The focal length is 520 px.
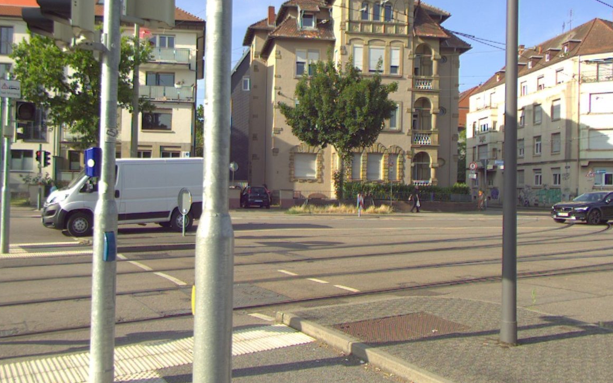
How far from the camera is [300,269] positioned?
28.7ft

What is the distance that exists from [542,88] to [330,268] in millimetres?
55141

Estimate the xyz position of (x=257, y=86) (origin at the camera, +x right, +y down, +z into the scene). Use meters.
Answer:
(-4.32, -8.63, 44.10)

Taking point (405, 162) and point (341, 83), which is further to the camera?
point (405, 162)

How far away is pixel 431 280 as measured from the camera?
8174mm

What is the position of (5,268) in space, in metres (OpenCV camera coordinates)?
(-4.76, 1.18, 7.79)

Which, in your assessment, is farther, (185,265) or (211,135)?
(185,265)

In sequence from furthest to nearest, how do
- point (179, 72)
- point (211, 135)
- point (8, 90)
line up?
point (179, 72), point (8, 90), point (211, 135)

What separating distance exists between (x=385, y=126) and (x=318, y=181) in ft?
21.0

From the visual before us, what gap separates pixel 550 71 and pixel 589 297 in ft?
180

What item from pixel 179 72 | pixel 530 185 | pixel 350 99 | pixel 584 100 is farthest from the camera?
pixel 530 185

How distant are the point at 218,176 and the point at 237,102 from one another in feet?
208

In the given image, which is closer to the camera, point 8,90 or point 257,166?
point 8,90

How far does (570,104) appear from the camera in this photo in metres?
52.9

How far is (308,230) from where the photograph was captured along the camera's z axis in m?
15.1

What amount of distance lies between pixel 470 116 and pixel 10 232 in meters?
67.7

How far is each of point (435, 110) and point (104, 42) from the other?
1618 inches

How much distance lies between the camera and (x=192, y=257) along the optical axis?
9.58 metres

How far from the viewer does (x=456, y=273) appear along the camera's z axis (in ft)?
28.8

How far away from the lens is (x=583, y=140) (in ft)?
170

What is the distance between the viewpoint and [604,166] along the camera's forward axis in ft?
171

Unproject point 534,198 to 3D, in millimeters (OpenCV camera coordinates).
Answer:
(24207, 718, 58202)

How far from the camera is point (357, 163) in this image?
38775 mm
